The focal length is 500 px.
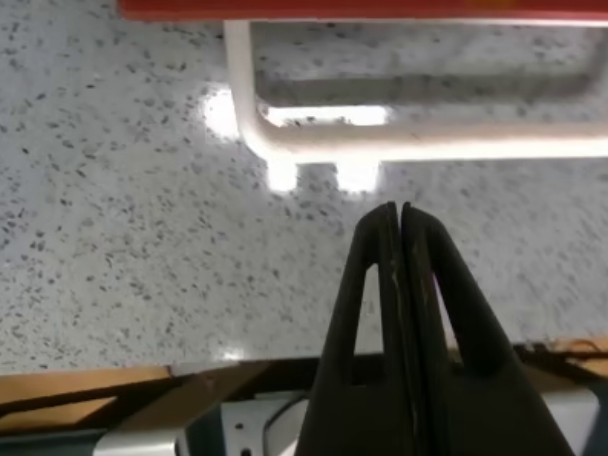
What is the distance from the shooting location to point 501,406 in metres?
0.071

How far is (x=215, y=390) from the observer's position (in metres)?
0.360

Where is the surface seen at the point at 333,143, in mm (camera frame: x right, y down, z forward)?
(11, -30, 178)

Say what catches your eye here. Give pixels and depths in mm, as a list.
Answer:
- handle (458, 143): 172 mm

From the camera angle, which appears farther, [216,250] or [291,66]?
[216,250]

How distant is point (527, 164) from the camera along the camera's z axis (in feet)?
0.699

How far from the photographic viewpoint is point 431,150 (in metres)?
0.174

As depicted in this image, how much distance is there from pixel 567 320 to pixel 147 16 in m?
0.262

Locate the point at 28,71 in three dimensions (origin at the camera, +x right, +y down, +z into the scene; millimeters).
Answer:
(-94, -54, 182)

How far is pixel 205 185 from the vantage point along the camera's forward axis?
0.209 metres

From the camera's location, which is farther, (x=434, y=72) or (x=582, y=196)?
(x=582, y=196)

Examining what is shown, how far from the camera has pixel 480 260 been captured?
240 millimetres

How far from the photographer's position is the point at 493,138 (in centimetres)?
17.1

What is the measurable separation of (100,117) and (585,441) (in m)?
0.413

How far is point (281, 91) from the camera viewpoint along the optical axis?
0.623ft

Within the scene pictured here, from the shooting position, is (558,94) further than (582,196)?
No

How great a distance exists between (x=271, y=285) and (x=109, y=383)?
7.75 inches

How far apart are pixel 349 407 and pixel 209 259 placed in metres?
0.161
